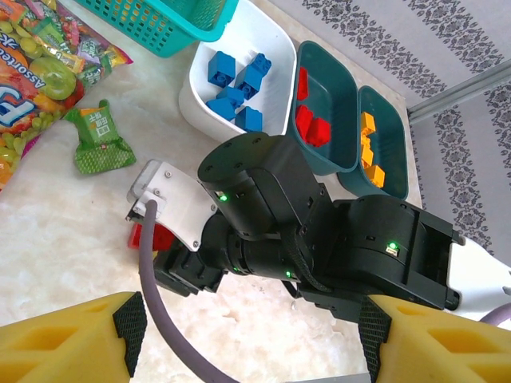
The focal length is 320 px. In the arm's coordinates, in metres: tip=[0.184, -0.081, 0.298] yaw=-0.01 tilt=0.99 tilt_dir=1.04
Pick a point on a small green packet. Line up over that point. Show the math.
Small green packet: pixel (100, 140)
Where the gripper would land: (77, 308)
Offset right in the picture ~ -0.012 m (as if seen from straight overhead; perspective puts the point's pixel right of the landing spot)
Offset up in the picture ~ 0.178 m
Picture right, in the arm's axes = (cos(yaw), sin(yaw)) = (cos(-0.01), sin(-0.01)) = (1.000, -0.010)
Picture up, in the arm's axes = (-sin(yaw), cos(yaw)) = (0.010, 1.000)
Move = offset right * picture right + offset up * picture up = -0.012 * (1.000, -0.010) + 0.178 * (0.010, 1.000) = (-0.010, 0.178) m
Goal = tip + move = (0.184, -0.081) + (-0.010, 0.178) = (0.174, 0.097) m
Distance to move = sqrt((-0.010)**2 + 0.178**2) = 0.178 m
Lined up before the move (within 0.02 m)? 0.178 >= 0.02, so no
